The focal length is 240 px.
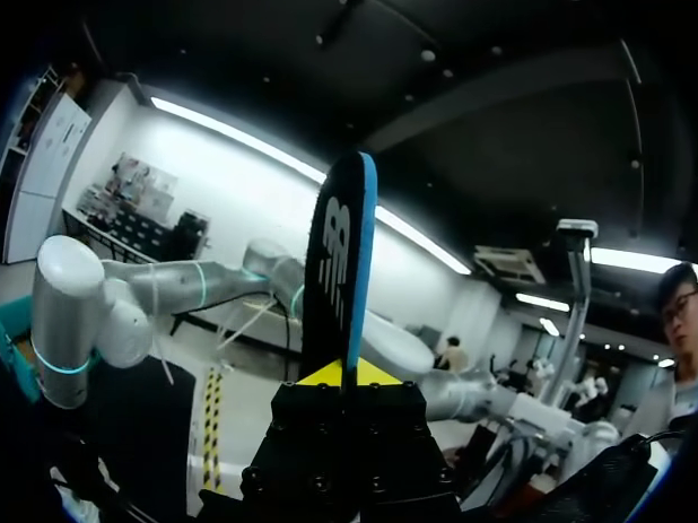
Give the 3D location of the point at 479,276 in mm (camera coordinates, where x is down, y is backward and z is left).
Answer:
(276, -4257, -2602)

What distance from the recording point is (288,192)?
302.7 cm

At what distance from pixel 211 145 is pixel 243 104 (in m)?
0.679

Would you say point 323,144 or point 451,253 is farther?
point 451,253

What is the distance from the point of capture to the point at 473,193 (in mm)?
2961

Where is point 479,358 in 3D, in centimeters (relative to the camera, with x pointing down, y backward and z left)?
(220.7, -455.1, -298.9)

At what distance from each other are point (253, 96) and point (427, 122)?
2255mm

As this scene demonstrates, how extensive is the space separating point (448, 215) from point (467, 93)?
2.681 meters

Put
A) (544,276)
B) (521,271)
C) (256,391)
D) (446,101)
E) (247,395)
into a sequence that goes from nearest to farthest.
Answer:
1. (446,101)
2. (247,395)
3. (256,391)
4. (544,276)
5. (521,271)

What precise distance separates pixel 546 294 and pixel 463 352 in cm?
199.1

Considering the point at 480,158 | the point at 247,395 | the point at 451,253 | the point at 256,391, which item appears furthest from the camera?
the point at 451,253

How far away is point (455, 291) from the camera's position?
4508mm

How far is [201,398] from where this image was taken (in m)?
1.438

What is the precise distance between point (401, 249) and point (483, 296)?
2.117 m

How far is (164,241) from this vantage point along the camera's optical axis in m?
2.079

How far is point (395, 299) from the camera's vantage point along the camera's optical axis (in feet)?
12.801

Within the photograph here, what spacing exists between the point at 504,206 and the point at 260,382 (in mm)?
3818

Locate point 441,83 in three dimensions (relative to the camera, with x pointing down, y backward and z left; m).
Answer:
(-1.470, -1.438, -0.739)

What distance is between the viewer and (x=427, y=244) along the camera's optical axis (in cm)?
374.7

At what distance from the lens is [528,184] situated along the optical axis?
7.126ft

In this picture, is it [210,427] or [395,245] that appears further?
[395,245]

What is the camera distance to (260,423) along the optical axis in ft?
5.010

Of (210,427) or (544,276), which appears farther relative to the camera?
(544,276)
